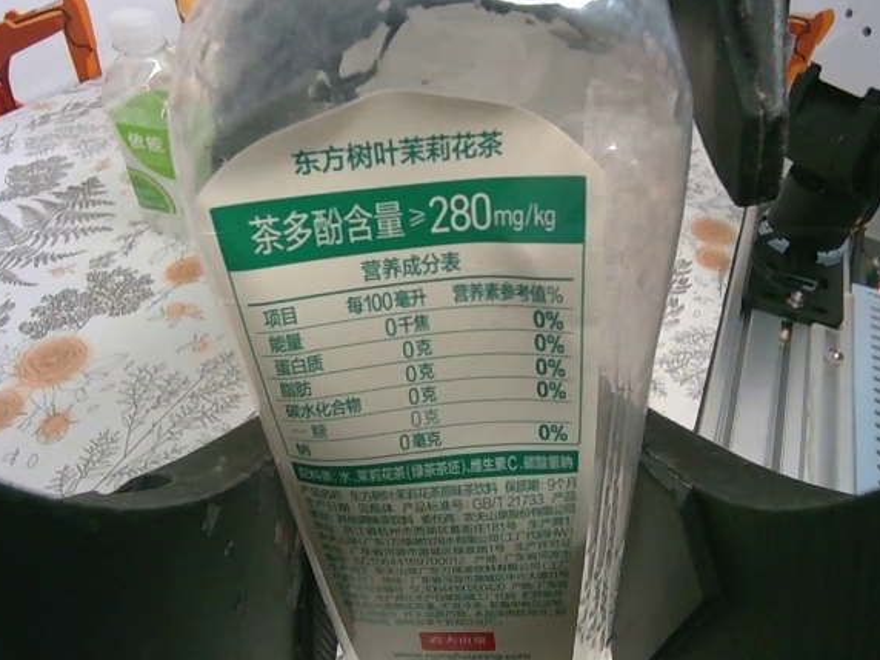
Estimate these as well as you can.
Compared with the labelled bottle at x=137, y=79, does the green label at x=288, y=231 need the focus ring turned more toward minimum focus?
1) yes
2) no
1)
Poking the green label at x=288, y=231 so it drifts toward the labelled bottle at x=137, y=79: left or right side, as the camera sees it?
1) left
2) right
2)
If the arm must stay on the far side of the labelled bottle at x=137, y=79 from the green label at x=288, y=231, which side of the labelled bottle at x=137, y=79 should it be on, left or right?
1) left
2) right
1)
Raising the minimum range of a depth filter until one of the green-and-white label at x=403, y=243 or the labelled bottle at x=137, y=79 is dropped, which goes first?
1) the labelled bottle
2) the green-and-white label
2)
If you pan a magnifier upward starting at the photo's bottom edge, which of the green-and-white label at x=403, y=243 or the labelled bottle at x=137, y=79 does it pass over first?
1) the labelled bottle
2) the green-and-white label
2)
